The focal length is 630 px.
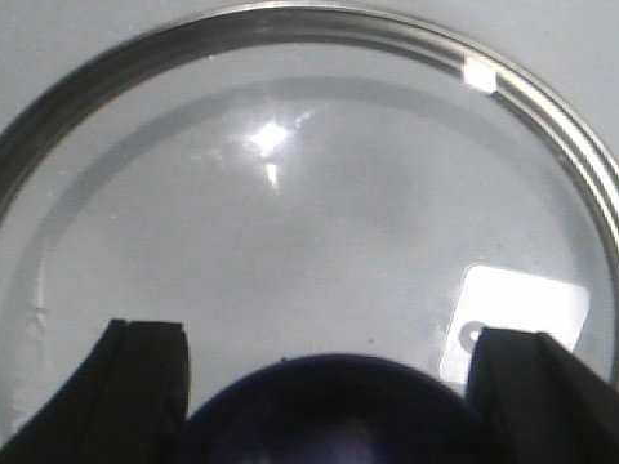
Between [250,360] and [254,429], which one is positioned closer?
[254,429]

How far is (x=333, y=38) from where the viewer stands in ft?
0.498

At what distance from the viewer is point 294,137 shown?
0.525 ft

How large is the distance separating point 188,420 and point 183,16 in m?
0.098

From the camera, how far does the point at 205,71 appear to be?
0.512 ft

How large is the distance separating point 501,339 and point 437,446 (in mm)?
21

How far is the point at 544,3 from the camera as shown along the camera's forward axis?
0.503 ft

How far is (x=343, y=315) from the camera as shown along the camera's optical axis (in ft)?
0.561

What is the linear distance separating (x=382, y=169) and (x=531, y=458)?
9.2cm

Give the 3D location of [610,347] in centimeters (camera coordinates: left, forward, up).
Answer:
(-8.3, 17.3, -3.2)

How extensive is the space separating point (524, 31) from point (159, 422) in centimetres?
12.5

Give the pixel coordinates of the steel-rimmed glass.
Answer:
(288,206)

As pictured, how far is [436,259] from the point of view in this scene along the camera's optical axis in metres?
0.168

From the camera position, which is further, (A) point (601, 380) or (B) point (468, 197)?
(B) point (468, 197)

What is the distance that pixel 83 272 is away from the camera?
0.168 meters

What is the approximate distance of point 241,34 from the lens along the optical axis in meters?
0.151

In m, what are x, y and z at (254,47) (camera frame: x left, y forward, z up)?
(0.013, 0.153, 0.045)
